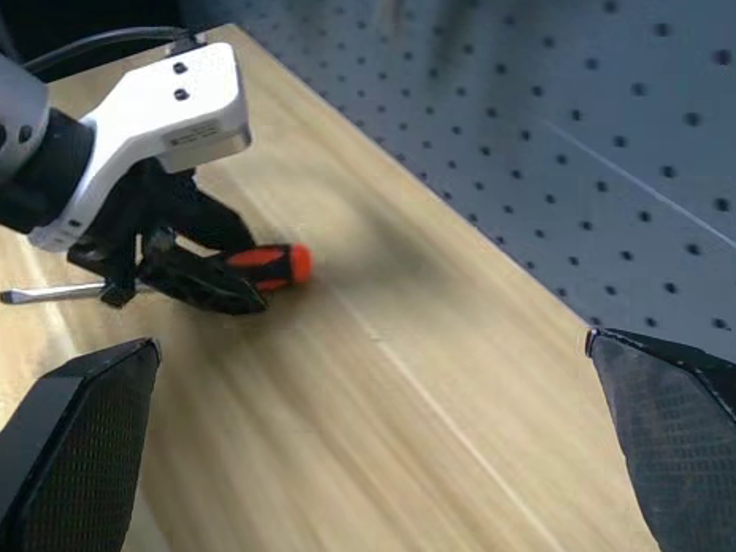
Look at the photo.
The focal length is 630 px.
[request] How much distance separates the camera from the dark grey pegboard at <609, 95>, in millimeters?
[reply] 272 mm
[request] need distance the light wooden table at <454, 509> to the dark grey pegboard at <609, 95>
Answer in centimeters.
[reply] 19.0 cm
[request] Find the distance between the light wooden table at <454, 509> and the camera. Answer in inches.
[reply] 10.9 in
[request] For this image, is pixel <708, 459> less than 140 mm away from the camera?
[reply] yep
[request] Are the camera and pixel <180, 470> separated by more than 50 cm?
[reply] nope
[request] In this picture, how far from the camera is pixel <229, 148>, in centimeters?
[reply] 26.6 cm
